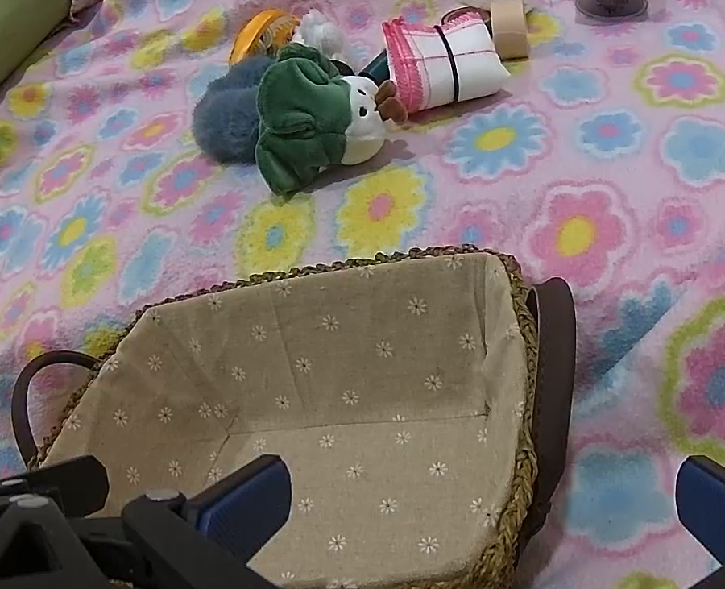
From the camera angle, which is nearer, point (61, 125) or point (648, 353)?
point (648, 353)

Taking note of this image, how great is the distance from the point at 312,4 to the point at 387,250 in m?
0.358

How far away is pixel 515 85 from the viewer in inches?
15.51

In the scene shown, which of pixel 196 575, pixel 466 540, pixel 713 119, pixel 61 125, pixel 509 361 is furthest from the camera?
pixel 61 125

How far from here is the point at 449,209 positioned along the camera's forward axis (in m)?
0.321

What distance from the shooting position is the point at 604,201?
0.293m

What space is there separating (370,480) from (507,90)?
27.0 centimetres

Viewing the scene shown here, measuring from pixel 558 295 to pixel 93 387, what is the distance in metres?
0.247

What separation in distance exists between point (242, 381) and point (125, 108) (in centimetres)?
35.8

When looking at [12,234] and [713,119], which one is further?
[12,234]

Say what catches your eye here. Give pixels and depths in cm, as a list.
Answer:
- woven basket [514,299]: 25.1 cm
- blue furry pouf [224,122]: 40.4 cm
- tape roll [510,25]: 40.5 cm

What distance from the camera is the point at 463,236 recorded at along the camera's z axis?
31.1 centimetres

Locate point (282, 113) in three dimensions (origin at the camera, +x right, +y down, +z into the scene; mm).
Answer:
(-48, -101, 330)

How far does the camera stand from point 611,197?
292 mm

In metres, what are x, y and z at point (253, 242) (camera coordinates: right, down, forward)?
(-0.065, -0.030, 0.353)

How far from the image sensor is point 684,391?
0.796ft

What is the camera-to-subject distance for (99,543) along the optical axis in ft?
0.265

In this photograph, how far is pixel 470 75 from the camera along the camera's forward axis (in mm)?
367
